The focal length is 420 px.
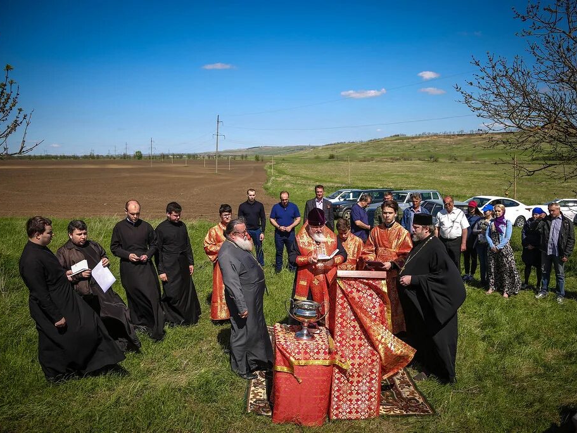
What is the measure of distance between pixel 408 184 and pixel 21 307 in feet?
132

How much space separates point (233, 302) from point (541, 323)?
5.60 metres

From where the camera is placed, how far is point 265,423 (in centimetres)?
442

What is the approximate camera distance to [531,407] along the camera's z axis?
4763 millimetres

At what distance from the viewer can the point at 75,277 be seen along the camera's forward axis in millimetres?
5294

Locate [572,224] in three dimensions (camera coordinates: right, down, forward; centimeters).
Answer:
(579, 17, 839)

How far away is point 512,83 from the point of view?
6165 mm

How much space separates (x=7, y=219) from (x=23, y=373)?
15663mm

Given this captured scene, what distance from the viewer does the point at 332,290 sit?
16.1ft

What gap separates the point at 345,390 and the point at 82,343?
311cm

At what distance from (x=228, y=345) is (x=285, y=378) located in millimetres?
2256

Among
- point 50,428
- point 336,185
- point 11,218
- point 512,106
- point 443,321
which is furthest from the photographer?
point 336,185

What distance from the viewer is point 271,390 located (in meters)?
5.01

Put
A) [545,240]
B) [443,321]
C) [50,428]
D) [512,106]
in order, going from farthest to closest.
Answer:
[545,240]
[512,106]
[443,321]
[50,428]

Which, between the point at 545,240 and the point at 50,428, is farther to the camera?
the point at 545,240

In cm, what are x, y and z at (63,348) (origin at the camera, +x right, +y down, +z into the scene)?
(-262, 154, 488)

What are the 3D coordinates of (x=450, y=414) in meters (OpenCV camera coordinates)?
(1.81, 2.21, 4.61)

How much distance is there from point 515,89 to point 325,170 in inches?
2508

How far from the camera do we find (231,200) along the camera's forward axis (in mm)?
30869

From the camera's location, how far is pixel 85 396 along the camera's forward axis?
4.84 meters

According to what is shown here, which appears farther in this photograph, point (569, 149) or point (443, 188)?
point (443, 188)

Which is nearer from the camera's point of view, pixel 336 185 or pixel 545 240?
pixel 545 240

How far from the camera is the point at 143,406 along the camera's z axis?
4.72 metres
